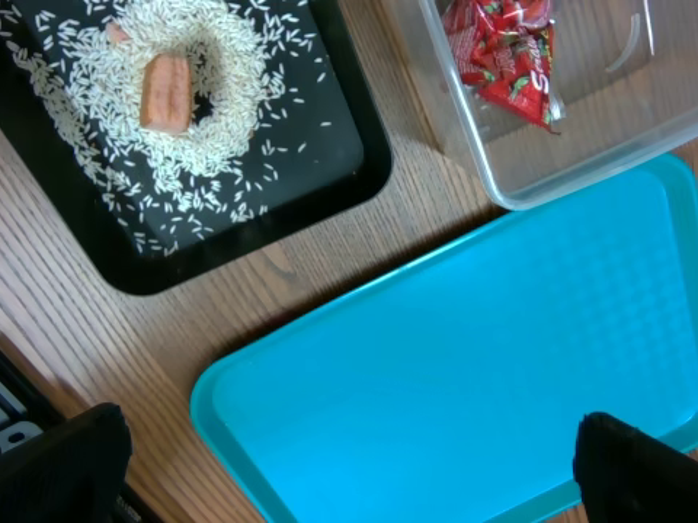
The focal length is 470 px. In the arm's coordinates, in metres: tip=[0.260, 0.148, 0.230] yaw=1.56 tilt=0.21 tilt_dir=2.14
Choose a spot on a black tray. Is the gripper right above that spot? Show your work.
Black tray: pixel (320, 188)
Spot straight below the gripper: (292, 195)
Gap right in the image ≈ 0.019 m
Gap up in the image ≈ 0.004 m
Image right, in the arm's axes = (cos(yaw), sin(yaw)) = (cos(1.56), sin(1.56)) = (0.011, 1.000)
Image up, in the arm's axes = (-sin(yaw), cos(yaw)) = (-1.000, 0.011)
Move = gap right · image right + gap up · image up = 0.019 · (0.011, 1.000) + 0.004 · (-1.000, 0.011) = (-0.004, 0.019) m
Goal = tip + move = (0.260, 0.148) + (-0.004, 0.019) = (0.256, 0.167) m
Length of the move = √((-0.004)² + 0.019²) = 0.019 m
Lined up (within 0.02 m)? 0.019 < 0.02, so yes
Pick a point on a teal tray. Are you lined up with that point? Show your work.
Teal tray: pixel (391, 414)
Spot straight below the gripper: (292, 195)
Gap right in the image ≈ 0.075 m
Gap up in the image ≈ -0.185 m
Image right, in the arm's axes = (cos(yaw), sin(yaw)) = (cos(1.56), sin(1.56)) = (0.011, 1.000)
Image up, in the arm's axes = (-sin(yaw), cos(yaw)) = (-1.000, 0.011)
Move = gap right · image right + gap up · image up = 0.075 · (0.011, 1.000) + (-0.185) · (-1.000, 0.011) = (0.186, 0.073) m
Goal = tip + move = (0.260, 0.148) + (0.186, 0.073) = (0.446, 0.221) m
Length of the move = √(0.186² + 0.073²) = 0.200 m
Lined up (within 0.02 m)? 0.200 ≥ 0.02, so no
